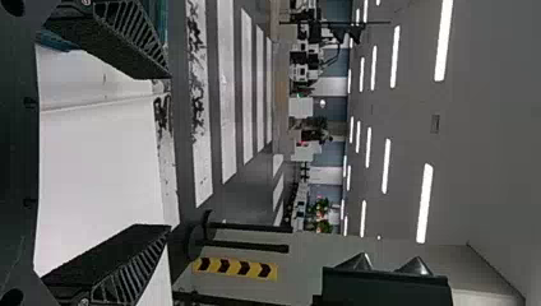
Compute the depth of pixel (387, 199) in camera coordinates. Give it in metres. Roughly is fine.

6.12

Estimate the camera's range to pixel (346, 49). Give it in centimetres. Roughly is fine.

1200

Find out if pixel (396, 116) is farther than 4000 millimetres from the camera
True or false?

true

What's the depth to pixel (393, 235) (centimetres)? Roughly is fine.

548

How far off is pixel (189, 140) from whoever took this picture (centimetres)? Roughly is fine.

244

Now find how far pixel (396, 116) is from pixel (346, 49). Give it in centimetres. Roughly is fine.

733

